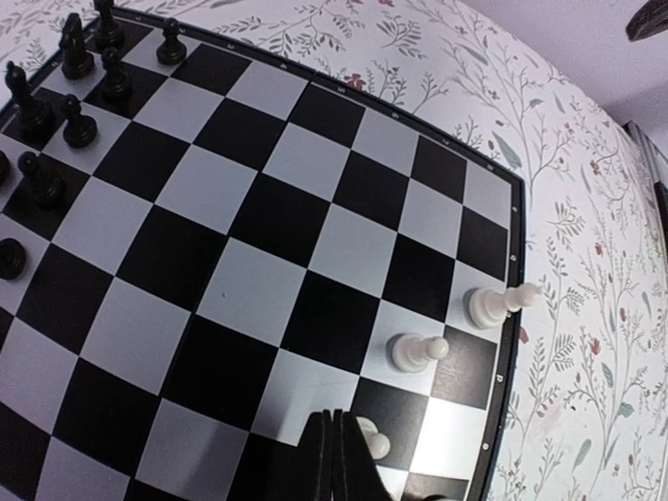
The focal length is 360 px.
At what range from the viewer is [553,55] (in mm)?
336

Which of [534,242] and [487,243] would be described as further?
[534,242]

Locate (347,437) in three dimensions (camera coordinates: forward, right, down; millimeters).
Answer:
(77, 4, 46)

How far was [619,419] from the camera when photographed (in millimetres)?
178

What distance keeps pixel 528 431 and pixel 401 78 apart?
0.230 metres

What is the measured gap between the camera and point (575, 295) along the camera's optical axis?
0.200 m

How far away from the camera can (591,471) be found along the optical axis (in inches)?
6.18

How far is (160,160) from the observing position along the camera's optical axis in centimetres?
13.1

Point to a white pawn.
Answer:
(374, 443)

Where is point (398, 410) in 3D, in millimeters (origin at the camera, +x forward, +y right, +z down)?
(124, 25, 63)

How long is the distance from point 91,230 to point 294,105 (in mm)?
107

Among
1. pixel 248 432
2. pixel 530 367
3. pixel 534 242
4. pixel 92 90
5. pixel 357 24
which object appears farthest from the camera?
pixel 357 24

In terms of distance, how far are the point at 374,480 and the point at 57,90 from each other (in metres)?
0.198

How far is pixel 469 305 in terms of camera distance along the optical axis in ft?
0.493

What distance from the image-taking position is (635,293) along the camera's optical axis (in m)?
0.230

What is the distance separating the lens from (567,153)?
260mm

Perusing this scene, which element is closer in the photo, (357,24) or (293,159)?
(293,159)

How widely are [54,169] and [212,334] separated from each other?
0.315ft
